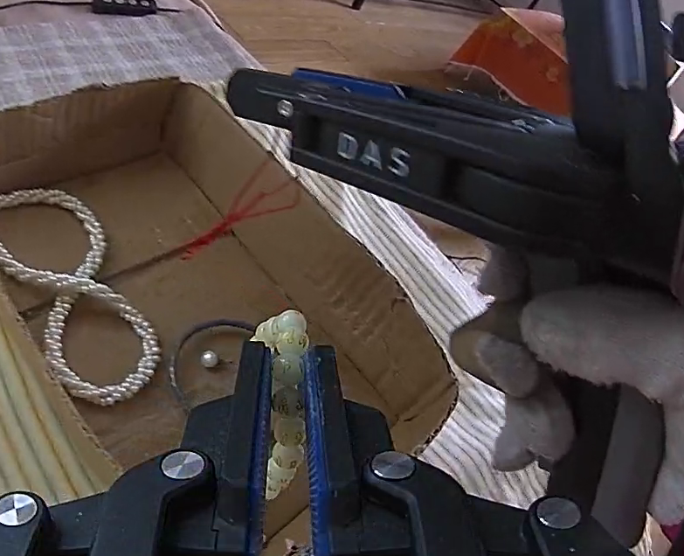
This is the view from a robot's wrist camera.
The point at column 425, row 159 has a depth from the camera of 113 millimetres.
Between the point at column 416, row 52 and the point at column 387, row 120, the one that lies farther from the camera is the point at column 416, row 52.
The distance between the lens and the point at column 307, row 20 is 1440 millimetres.
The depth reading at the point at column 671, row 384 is 114 millimetres.
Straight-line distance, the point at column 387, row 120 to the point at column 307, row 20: 1506 millimetres.
